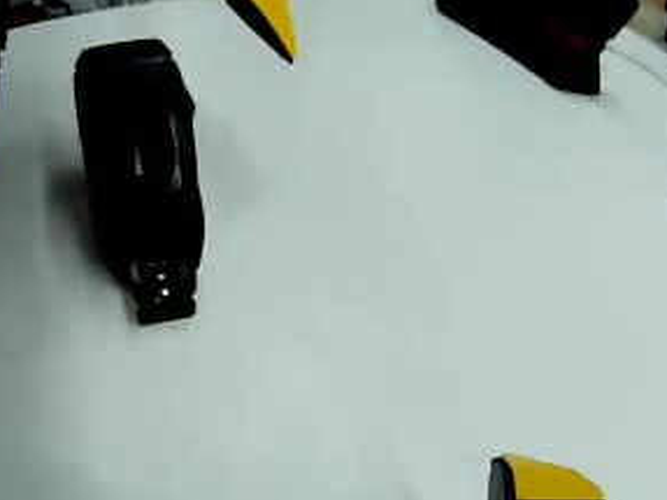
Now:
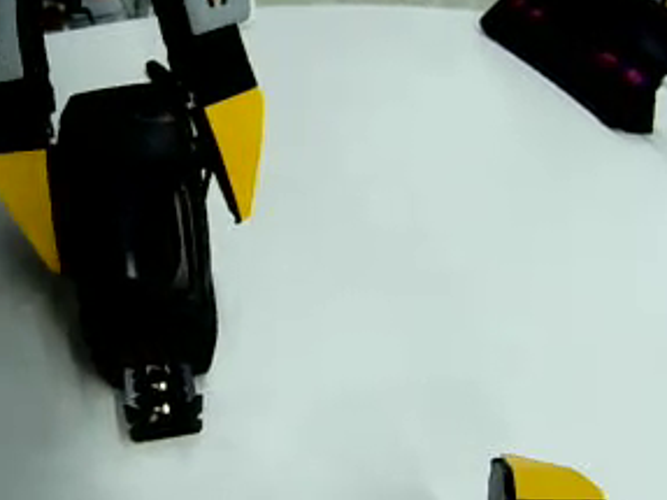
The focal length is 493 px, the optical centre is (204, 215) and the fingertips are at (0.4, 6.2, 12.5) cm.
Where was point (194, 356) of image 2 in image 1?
[188, 253]
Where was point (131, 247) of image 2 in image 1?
[138, 143]
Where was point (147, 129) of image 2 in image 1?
[145, 67]
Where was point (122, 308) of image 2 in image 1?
[129, 206]
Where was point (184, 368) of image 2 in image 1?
[180, 264]
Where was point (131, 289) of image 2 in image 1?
[137, 188]
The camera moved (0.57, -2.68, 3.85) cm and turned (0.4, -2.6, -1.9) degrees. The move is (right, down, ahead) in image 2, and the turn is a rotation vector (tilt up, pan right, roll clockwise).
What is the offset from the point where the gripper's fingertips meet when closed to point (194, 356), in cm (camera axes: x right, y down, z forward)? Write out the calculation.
Same point in image 1: (188, 253)
Lens distortion: small
With the camera's turn undone = (188, 253) rotated by (-0.4, 2.6, 1.9) degrees = (209, 256)
Disparity in y = 256 - 356 = -100 px
Pixels from centre = 256 - 215 = 41 px
Depth = (focal length * move down - pixels from centre * move ahead) / disparity = (493 * (-2.68) - 41 * 3.85) / (-100) = (-1321.24 - 157.85) / (-100) = -1479.09 / (-100) = 14.8 cm
Right of the camera ≈ -0.3 cm
Down from the camera ≈ 4.4 cm
From the fingertips = (right, down, depth) - fingertips = (-0.3, 4.4, 14.8) - (0.4, 6.2, 12.5) = (-0.7, -1.8, 2.3) cm
If I closed now, would that point be between the fingertips? no
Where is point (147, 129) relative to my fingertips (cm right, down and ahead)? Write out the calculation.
Same point in image 1: (145, 67)
Lens distortion: too large to triangulate
Depth ≈ 13.9 cm
Right of the camera = (x - centre x) * depth / focal length = (147 - 204) * 13.9 / 493 = -1.6 cm
Down from the camera = (y - centre y) * depth / focal length = (129 - 215) * 13.9 / 493 = -2.4 cm
From the fingertips = (right, down, depth) - fingertips = (-1.6, -2.4, 13.9) - (0.4, 6.2, 12.5) = (-2.0, -8.6, 1.4) cm
If I closed now, would that point be between the fingertips? no
